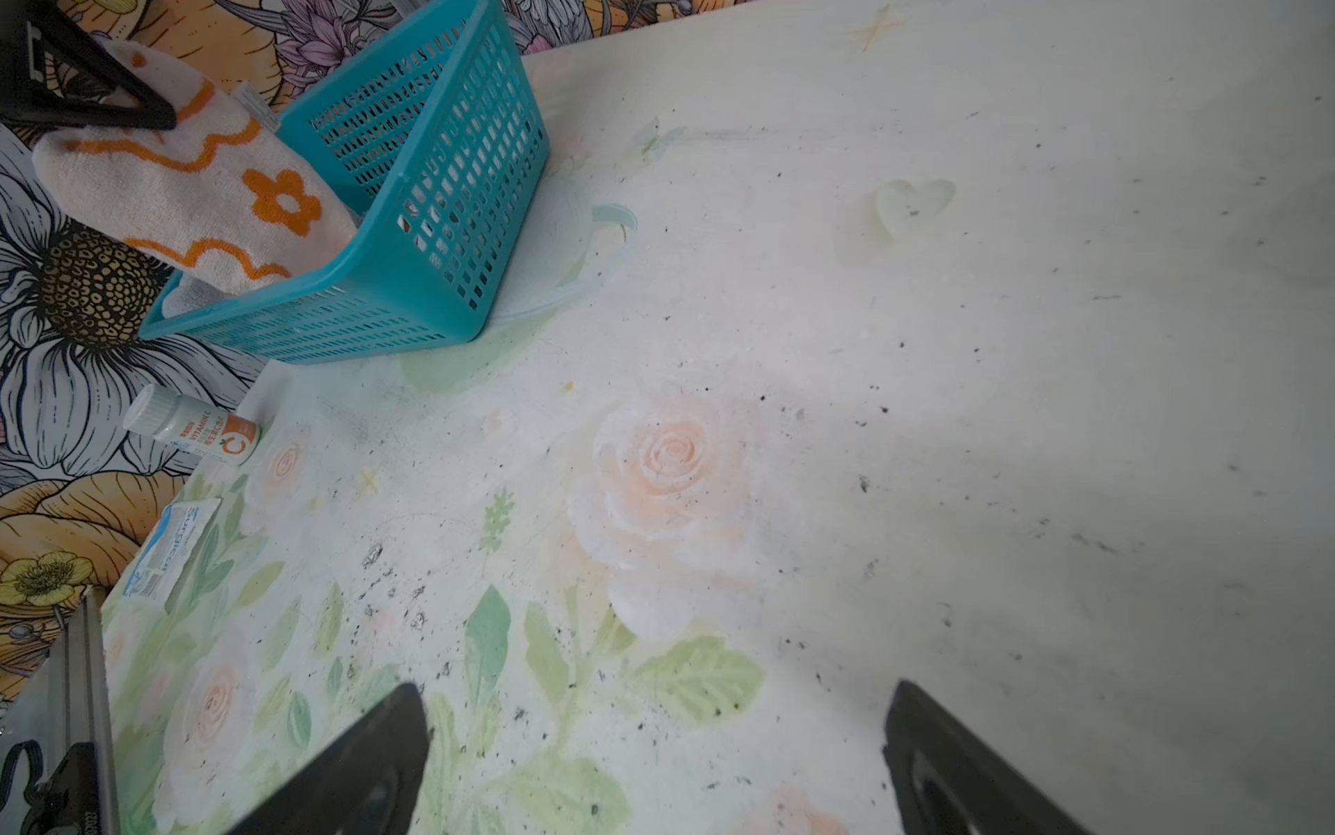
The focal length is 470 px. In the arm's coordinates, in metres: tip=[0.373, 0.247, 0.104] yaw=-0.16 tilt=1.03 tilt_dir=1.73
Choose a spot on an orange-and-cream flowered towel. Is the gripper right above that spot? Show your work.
Orange-and-cream flowered towel: pixel (201, 193)
Going straight down, the gripper lands at: (771, 706)
Offset right in the picture ≈ -0.317 m
Offset up in the picture ≈ 0.294 m
Picture right, in the arm's axes = (cos(yaw), sin(yaw)) = (cos(-0.16), sin(-0.16)) = (0.987, -0.159)
Picture up, in the arm's axes = (-sin(yaw), cos(yaw)) = (0.159, 0.987)
Move = offset right * picture right + offset up * picture up = -0.317 * (0.987, -0.159) + 0.294 * (0.159, 0.987) = (-0.266, 0.341) m
Goal = tip + move = (0.373, 0.247) + (-0.266, 0.341) = (0.107, 0.588) m
Length of the move = sqrt((-0.266)^2 + 0.341^2) = 0.432 m
Lined up (within 0.02 m)? 0.432 >= 0.02, so no
